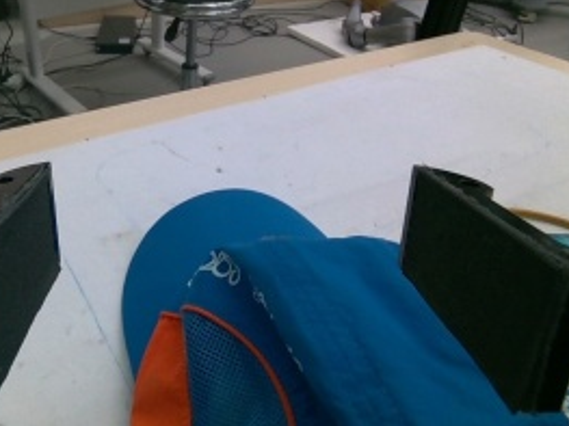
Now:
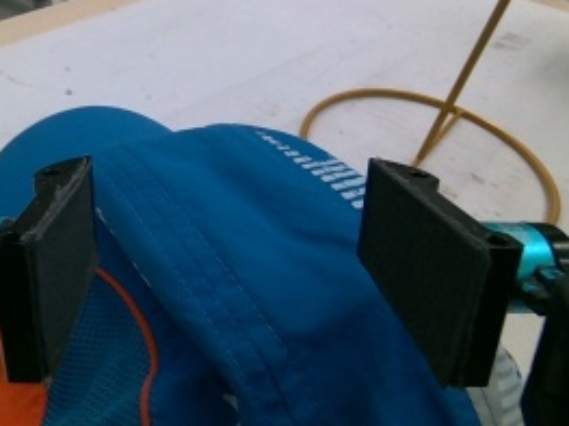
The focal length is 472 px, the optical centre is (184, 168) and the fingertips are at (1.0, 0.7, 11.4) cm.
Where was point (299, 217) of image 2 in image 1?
[439, 339]
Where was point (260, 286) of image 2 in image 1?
[402, 392]
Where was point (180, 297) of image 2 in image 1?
[330, 386]
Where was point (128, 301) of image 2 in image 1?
[272, 376]
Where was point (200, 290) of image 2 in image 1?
[347, 384]
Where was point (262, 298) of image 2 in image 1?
[402, 403]
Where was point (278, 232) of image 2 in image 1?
[415, 349]
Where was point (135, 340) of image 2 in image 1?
[276, 412]
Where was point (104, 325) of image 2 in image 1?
[248, 392]
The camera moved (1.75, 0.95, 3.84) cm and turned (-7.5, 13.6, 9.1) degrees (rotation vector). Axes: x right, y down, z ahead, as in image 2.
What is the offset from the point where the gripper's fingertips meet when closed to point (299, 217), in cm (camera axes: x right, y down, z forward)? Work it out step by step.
Match in image 1: (439, 339)
Lens distortion: small, but there's too little parallax to triangulate reliably
Depth ≈ 13.7 cm
Right of the camera = (x - centre x) × depth / focal length = (299 - 184) × 13.7 / 472 = 3.3 cm
Down from the camera = (y - centre y) × depth / focal length = (217 - 168) × 13.7 / 472 = 1.4 cm
Offset = (right, down, depth) - fingertips = (3.3, 1.4, 13.7) - (1.0, 0.7, 11.4) = (2.3, 0.7, 2.3) cm
Between the fingers? no
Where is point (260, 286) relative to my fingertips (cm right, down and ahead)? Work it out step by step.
Match in image 1: (402, 392)
Lens distortion: small, but there's too little parallax to triangulate reliably
Depth ≈ 11.7 cm
Right of the camera = (x - centre x) × depth / focal length = (260 - 184) × 11.7 / 472 = 1.9 cm
Down from the camera = (y - centre y) × depth / focal length = (286 - 168) × 11.7 / 472 = 2.9 cm
Offset = (right, down, depth) - fingertips = (1.9, 2.9, 11.7) - (1.0, 0.7, 11.4) = (0.9, 2.2, 0.3) cm
Between the fingers? no
